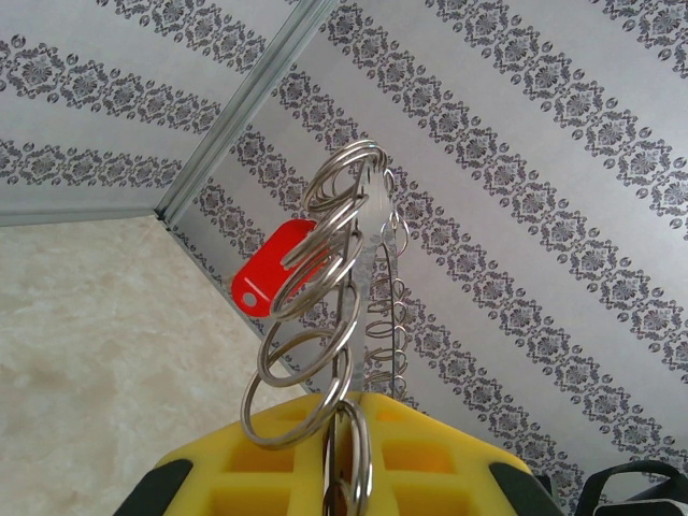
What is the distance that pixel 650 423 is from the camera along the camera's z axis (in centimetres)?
62.0

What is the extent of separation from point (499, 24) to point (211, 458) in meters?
0.713

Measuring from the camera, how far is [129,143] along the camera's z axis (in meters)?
0.662

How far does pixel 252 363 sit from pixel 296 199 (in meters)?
0.299

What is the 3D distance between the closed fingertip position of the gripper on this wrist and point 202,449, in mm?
35

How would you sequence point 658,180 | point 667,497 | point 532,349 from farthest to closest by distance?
point 532,349, point 658,180, point 667,497

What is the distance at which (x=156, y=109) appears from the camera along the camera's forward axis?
646mm

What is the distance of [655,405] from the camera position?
2.015ft

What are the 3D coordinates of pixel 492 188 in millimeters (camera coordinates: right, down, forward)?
(240, -112, 649)

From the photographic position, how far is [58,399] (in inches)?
17.35

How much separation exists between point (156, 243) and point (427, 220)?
0.469 meters

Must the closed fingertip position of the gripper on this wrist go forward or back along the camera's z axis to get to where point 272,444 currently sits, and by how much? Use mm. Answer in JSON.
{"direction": "back", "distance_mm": 24}

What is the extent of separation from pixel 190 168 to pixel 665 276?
803mm

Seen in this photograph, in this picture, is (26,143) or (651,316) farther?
(651,316)

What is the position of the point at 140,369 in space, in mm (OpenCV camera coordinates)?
(-251, 137, 536)

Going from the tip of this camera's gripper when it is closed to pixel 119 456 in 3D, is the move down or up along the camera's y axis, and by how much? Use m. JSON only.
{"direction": "down", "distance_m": 0.172}

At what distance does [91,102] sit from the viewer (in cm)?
55.5

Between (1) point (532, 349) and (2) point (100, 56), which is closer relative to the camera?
(2) point (100, 56)

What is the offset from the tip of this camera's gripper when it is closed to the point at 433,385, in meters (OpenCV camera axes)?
(0.167, 0.179, 0.635)

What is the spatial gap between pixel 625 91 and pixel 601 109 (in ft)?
0.110

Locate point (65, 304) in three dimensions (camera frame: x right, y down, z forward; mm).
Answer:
(-342, 54, 527)

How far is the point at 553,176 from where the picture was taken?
61.7cm

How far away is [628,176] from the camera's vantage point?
58.3 cm

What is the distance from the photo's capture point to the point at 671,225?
573 mm

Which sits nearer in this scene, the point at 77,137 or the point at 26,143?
the point at 26,143

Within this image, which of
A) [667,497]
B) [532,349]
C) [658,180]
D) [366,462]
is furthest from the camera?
[532,349]

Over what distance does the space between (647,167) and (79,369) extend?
771 mm
